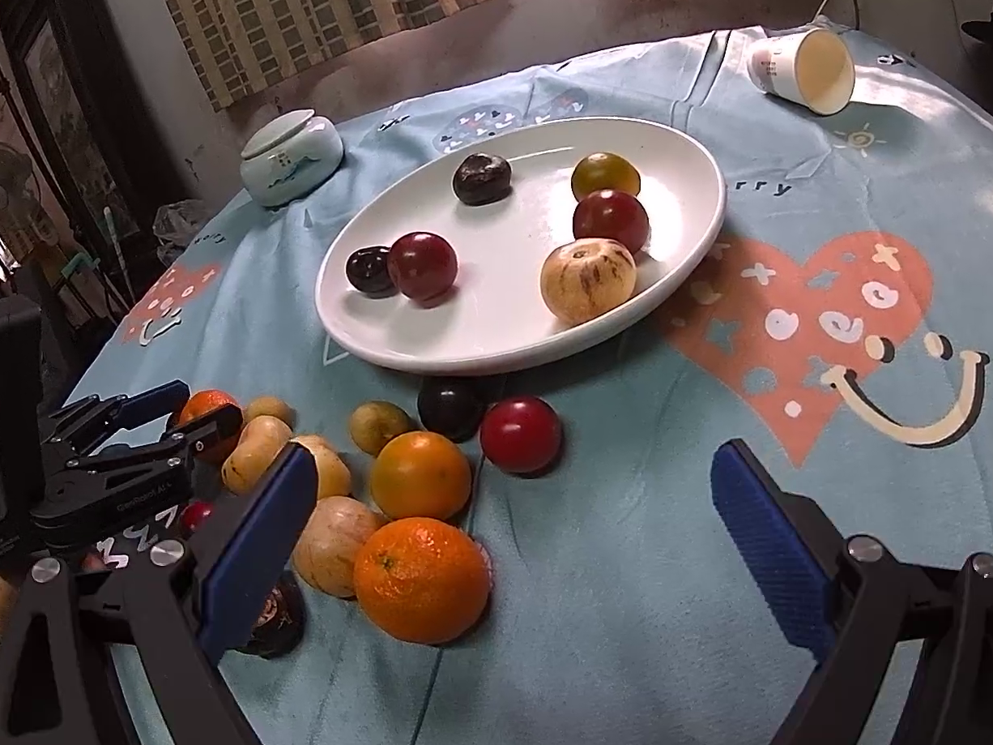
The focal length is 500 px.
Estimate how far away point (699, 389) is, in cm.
19.8
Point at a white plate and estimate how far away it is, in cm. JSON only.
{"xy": [494, 324], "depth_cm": 26.2}
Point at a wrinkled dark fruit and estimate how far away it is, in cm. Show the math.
Position in the image: (481, 178)
Endpoints: (453, 179), (510, 179)
Apparent size = 510 - 453 = 57 px
Real size ~ 4.3 cm
Depth = focal length * real size / apparent size = 500 * 4.3 / 57 = 37.7 cm
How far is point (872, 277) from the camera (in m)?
0.200
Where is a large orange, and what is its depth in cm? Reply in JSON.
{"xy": [423, 580], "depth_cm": 13.8}
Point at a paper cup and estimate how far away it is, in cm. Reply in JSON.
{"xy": [809, 68], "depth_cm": 31.2}
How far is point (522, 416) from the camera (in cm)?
18.8
